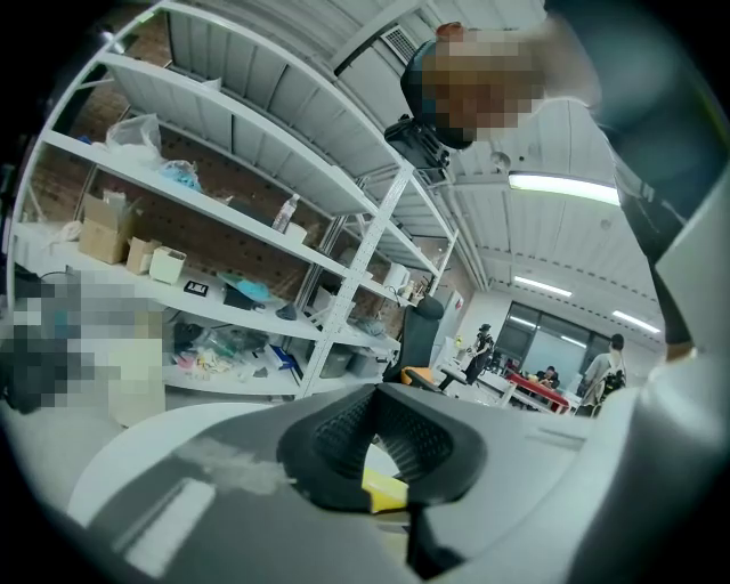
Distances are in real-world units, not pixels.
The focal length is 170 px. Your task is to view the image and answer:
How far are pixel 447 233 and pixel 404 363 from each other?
1268 millimetres

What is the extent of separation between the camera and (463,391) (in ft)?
8.75

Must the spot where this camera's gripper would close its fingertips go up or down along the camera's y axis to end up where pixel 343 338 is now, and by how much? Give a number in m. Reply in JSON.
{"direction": "down", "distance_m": 0.231}

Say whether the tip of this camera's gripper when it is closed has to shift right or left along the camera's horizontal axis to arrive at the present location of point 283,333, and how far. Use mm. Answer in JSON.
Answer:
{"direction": "left", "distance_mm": 454}

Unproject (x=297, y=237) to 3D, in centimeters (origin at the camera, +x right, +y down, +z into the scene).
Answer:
(-33.9, -27.2, 75.7)

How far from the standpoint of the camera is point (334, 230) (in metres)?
1.40

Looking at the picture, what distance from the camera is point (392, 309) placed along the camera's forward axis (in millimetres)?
2253

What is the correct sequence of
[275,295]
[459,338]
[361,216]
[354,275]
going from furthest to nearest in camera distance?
1. [459,338]
2. [275,295]
3. [361,216]
4. [354,275]

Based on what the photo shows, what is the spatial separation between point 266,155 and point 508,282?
5131 millimetres

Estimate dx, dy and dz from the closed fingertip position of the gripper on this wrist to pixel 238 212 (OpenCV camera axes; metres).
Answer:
(-0.528, -0.385, 0.445)

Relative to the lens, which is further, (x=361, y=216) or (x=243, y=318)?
(x=361, y=216)

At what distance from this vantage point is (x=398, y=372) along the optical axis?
1122mm

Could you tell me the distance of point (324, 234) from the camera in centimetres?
143.4

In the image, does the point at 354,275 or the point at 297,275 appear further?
the point at 297,275

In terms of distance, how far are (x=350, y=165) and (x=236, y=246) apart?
1092 mm

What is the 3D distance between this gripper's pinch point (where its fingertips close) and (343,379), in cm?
139.8

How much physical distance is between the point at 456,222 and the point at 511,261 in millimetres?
1432

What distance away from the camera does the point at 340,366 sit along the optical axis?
1.27 meters

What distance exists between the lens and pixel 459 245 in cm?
283.8

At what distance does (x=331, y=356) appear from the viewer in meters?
1.19

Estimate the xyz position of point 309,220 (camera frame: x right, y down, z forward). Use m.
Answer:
(-0.490, -0.619, 1.319)

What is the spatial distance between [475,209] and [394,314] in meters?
2.01

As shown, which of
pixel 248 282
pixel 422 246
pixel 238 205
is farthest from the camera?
pixel 422 246

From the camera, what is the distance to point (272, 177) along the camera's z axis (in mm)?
983

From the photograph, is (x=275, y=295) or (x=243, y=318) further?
(x=275, y=295)

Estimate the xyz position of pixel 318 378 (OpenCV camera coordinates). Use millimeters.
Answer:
(-375, 624, 1191)

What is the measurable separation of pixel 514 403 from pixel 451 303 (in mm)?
3031
